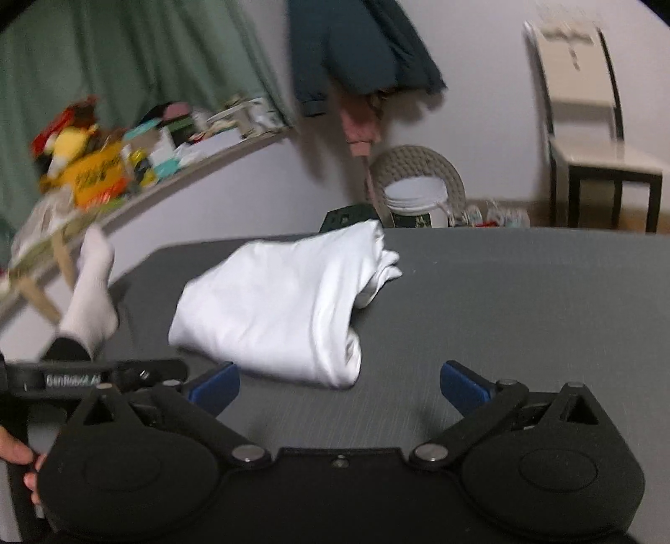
So is the surface at (x=249, y=331) further from the camera than 60 cm, would you say?
=> nope
I want to know how far the surface at (x=119, y=293) is from the surface at (x=361, y=168). Reply in plain English.
=> That's roughly 122.9 cm.
how much farther is the surface at (x=325, y=44) compared to the surface at (x=359, y=372)
Reply in plain English.
=> Something like 55.5 cm.
How far off is the surface at (x=326, y=205) from whoever took this picture? Reply in plain English.
=> Estimated at 141.2 cm.
Does the camera see the surface at (x=361, y=168) from a shorter distance than the surface at (x=558, y=303)?
=> nope
camera to the surface at (x=119, y=293) distance pls
Reply in plain English.
=> Roughly 53.2 cm.
